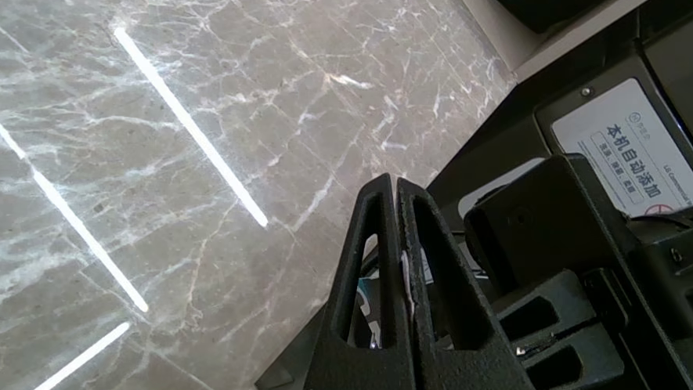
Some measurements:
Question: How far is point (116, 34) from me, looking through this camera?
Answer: 27.7 centimeters.

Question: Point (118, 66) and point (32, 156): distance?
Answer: 7.5 centimeters.

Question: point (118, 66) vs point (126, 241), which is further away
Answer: Point (118, 66).

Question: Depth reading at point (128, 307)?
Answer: 20.8 centimeters.

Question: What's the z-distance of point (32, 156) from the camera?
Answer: 21.3 centimeters.

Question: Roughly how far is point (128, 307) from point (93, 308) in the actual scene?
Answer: 1.4 centimeters.

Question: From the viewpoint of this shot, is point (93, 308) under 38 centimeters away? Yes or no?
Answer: Yes.

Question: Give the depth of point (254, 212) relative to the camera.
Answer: 28.0 centimeters.

